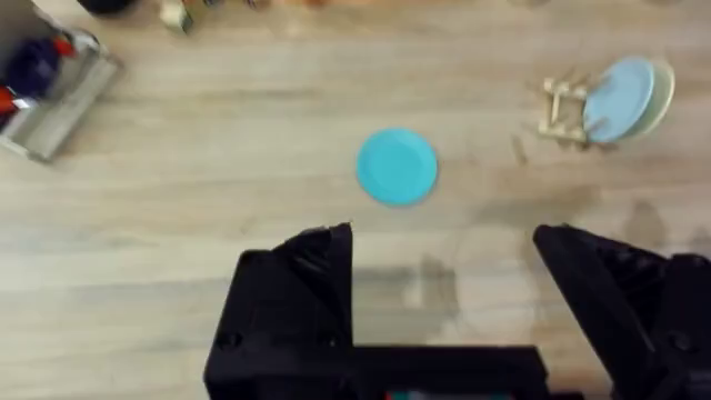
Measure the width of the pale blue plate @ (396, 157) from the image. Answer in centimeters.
Approx. 11.5 centimeters.
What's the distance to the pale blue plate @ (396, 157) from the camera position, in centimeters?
Approx. 58.6 centimeters.
